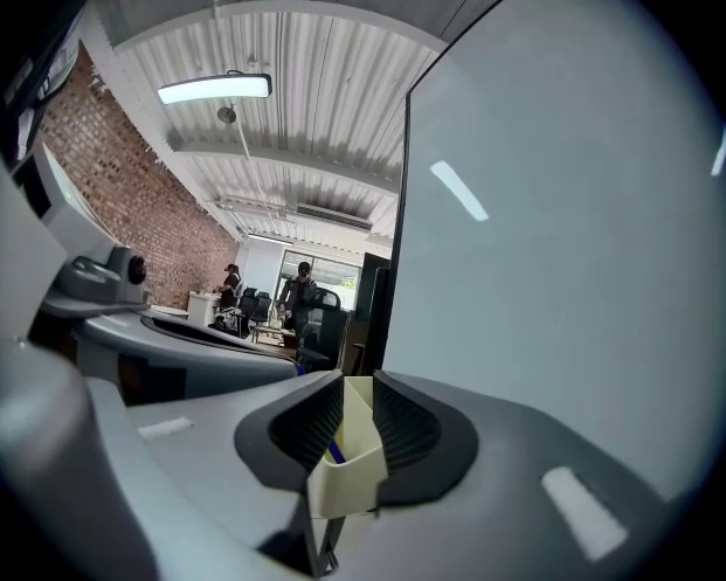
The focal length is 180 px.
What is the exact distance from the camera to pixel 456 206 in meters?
0.178

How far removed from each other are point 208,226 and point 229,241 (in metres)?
1.027

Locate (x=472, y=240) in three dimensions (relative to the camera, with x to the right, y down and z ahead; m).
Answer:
(0.107, -0.048, 0.153)

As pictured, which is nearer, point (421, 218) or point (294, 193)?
point (421, 218)

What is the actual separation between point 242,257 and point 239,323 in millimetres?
2802

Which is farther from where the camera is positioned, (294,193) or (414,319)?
(294,193)

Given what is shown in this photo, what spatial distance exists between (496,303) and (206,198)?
4.163 m

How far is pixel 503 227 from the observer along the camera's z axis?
0.409 ft

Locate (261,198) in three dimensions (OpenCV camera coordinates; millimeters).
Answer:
(-1945, -1767, 2861)

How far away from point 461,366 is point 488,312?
5.3 cm

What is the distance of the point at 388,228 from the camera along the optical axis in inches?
135.90

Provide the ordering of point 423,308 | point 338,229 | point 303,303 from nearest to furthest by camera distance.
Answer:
point 423,308
point 303,303
point 338,229

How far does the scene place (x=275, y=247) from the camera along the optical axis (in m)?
4.248

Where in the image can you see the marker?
(334, 454)

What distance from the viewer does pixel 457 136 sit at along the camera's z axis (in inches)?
7.08

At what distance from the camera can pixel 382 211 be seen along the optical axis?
9.442ft

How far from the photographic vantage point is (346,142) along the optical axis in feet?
5.265

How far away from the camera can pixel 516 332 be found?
10.4 cm
